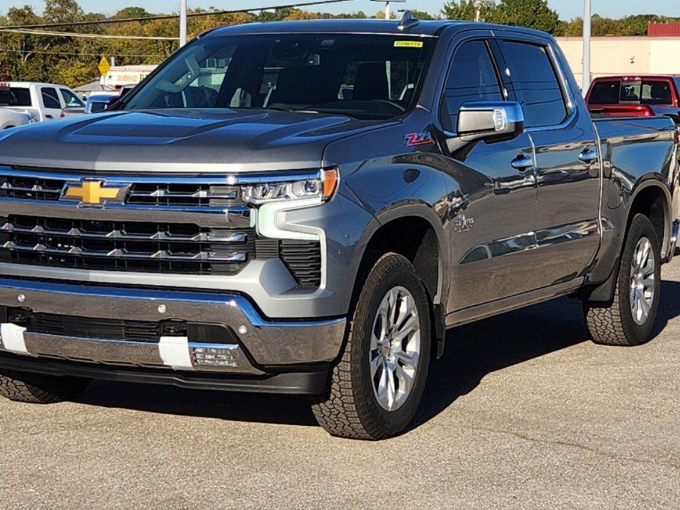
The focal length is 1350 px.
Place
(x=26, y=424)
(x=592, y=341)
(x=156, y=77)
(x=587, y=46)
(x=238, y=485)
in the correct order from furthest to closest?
(x=587, y=46) > (x=592, y=341) > (x=156, y=77) > (x=26, y=424) > (x=238, y=485)

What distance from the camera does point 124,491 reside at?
5.44 m

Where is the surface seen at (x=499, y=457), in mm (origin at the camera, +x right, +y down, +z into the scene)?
(715, 910, 6114)

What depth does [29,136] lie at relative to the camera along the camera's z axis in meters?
6.22

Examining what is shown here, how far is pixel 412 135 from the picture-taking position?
6.57 m

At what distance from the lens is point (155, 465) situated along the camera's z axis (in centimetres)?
583

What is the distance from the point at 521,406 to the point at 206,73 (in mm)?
2527

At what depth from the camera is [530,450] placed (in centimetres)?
627

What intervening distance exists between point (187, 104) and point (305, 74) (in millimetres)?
690

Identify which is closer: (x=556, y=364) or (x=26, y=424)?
(x=26, y=424)

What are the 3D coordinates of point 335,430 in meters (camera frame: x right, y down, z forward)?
(-0.02, 0.81, 6.27)

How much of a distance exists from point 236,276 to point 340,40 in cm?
214

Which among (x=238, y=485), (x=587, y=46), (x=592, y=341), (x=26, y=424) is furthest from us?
(x=587, y=46)

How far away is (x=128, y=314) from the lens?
5770mm

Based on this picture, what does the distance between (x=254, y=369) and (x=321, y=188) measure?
2.72 feet

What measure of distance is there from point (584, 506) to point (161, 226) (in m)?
2.11

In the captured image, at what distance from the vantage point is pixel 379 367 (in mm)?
6320

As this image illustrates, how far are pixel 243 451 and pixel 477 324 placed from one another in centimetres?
419

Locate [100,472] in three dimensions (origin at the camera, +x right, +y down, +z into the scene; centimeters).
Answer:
(-101, 92, 571)

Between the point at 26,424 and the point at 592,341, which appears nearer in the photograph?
the point at 26,424

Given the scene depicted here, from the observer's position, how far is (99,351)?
5.87 metres

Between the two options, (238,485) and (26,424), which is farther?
(26,424)

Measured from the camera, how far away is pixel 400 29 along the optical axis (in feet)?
24.3
